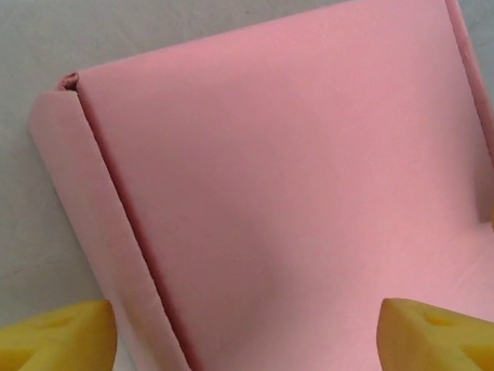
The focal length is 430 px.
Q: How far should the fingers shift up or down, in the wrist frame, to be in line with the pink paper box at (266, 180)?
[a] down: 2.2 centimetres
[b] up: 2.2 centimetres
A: [b] up: 2.2 centimetres
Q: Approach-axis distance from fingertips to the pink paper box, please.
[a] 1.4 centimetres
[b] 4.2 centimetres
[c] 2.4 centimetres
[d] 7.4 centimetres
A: [c] 2.4 centimetres
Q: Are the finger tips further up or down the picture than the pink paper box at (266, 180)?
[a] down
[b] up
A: [a] down
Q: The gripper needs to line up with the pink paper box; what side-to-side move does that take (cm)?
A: Right: 0.5 centimetres
